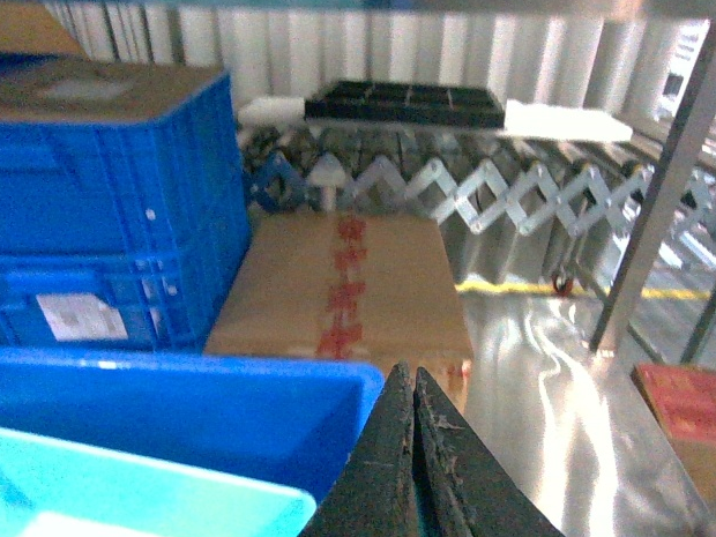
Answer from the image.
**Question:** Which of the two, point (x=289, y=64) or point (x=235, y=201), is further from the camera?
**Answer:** Point (x=289, y=64)

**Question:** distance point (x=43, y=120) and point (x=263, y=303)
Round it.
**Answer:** 39 cm

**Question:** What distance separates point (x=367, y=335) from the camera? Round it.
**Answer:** 72 cm

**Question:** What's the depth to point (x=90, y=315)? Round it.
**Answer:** 62 cm

